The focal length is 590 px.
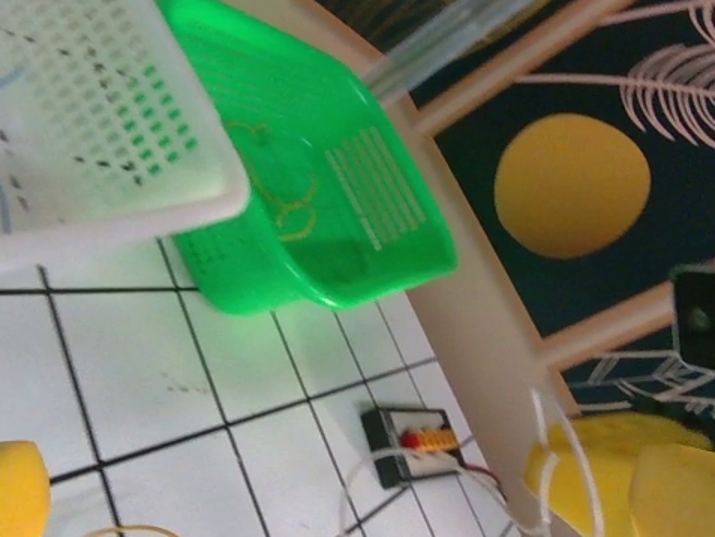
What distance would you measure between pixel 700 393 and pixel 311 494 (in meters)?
0.48

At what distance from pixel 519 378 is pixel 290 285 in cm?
47.7

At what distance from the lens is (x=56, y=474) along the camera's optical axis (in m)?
0.28

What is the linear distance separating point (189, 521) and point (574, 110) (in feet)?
2.10

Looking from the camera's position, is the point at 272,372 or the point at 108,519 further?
the point at 272,372

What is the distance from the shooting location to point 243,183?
0.34 meters

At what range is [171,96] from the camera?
34.5 centimetres

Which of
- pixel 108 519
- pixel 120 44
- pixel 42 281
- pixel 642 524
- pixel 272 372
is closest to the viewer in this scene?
pixel 642 524

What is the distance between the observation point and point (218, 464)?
1.199 feet

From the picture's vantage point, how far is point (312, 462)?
1.448 feet

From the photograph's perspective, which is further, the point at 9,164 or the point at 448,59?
the point at 448,59

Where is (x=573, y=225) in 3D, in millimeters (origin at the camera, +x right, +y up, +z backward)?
(264, 53, -737)

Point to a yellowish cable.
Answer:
(306,233)

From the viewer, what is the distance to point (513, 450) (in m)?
0.76

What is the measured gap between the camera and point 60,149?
0.36 metres

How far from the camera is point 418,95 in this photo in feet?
2.73

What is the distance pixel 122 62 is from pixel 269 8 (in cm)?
32.0

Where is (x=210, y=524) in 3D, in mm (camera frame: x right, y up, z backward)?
(-85, -147, -339)
